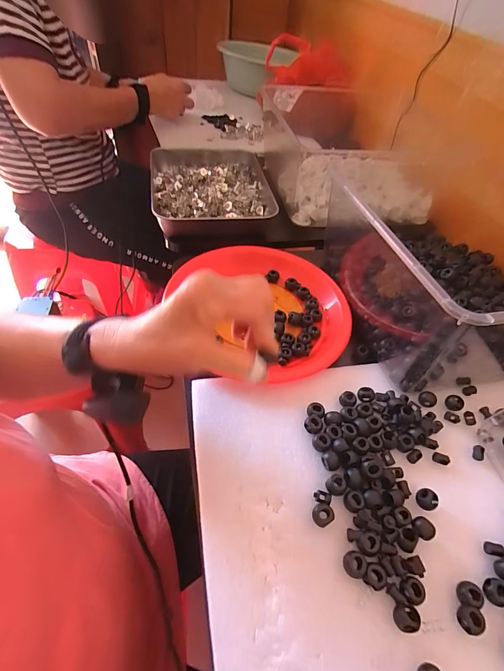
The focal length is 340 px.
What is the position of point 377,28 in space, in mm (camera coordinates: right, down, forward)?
(249, -612, 679)

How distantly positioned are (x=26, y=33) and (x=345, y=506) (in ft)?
2.531

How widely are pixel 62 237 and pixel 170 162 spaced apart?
0.360 m

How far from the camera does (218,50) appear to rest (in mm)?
911

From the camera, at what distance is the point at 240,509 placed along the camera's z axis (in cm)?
29.0

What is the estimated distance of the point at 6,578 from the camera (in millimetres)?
198

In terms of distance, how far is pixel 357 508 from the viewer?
28.8 centimetres

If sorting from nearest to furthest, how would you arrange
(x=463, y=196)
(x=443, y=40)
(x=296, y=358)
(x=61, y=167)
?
(x=296, y=358), (x=463, y=196), (x=443, y=40), (x=61, y=167)

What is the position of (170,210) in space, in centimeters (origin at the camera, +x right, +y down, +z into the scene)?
(-13.6, -20.8, 56.7)

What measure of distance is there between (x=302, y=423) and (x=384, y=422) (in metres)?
0.083

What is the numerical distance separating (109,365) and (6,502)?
0.367 feet

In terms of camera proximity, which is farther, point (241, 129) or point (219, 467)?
point (241, 129)

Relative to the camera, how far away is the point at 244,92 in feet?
3.102

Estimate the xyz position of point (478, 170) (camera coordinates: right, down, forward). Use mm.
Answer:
(350, -255, 527)

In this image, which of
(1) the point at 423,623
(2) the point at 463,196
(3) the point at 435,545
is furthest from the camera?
(2) the point at 463,196

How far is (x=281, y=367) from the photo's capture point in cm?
38.4

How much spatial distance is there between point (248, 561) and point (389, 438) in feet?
0.543

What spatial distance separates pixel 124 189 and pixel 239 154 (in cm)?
40.1

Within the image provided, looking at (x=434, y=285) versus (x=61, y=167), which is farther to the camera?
(x=61, y=167)

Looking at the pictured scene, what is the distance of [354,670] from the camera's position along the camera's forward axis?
0.230 meters

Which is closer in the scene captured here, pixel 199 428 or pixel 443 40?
pixel 199 428

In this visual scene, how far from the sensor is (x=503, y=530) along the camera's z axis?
0.958ft

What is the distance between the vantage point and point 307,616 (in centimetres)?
24.8
